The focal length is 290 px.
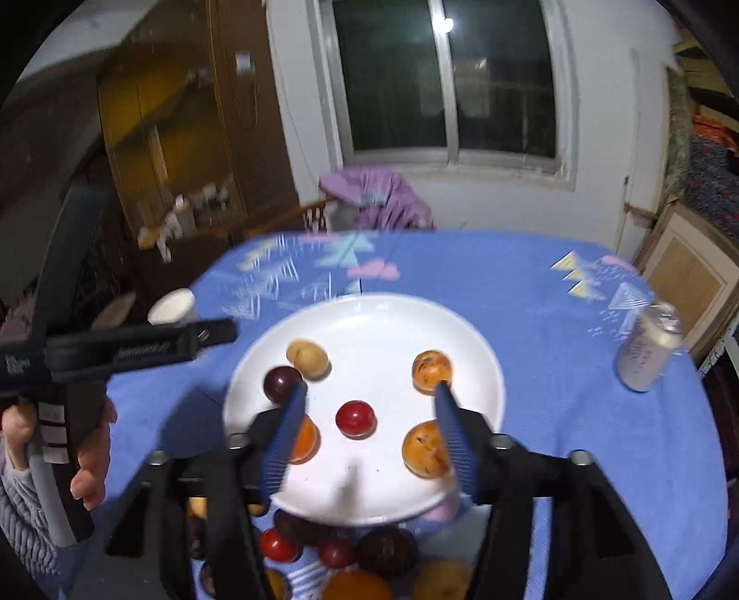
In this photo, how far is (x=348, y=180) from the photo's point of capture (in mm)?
1033

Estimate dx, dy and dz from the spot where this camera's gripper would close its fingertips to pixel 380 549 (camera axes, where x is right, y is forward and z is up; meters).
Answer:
(0.005, 0.013, -0.120)

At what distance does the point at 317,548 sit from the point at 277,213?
52.85 inches

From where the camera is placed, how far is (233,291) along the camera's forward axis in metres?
0.467

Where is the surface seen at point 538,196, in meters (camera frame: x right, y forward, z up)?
(0.750, 1.041, 0.535)

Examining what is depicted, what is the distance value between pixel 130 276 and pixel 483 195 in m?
2.047

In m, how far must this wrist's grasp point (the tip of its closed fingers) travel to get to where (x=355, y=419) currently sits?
0.102

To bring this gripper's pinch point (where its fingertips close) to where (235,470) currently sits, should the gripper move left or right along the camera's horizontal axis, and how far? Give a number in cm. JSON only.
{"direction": "left", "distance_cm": 3.9}

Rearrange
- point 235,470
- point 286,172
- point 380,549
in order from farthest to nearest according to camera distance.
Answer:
point 286,172 → point 380,549 → point 235,470

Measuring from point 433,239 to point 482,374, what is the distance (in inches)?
12.74

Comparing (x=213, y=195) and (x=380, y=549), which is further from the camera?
(x=213, y=195)

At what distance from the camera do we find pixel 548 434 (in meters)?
0.205

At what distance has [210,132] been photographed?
1155mm

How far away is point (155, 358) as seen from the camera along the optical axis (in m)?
0.111

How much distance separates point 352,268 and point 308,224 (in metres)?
0.769

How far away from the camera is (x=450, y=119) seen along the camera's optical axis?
40.98 inches

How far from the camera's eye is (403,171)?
1.200 metres

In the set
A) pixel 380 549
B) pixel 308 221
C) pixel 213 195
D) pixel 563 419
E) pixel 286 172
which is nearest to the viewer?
pixel 380 549

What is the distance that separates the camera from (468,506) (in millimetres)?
174

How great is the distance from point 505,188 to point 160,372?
1.344m

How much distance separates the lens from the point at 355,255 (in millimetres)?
497

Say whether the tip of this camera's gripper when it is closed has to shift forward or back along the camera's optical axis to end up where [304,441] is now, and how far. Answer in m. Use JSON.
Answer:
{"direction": "forward", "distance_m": 0.076}

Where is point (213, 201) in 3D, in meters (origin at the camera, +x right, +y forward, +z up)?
(-0.916, 1.368, 0.658)

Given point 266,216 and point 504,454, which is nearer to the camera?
point 504,454

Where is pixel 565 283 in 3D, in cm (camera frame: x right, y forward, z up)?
(29.9, 36.5, 5.0)

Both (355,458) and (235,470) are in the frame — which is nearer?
(235,470)

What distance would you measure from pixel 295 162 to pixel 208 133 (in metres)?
0.595
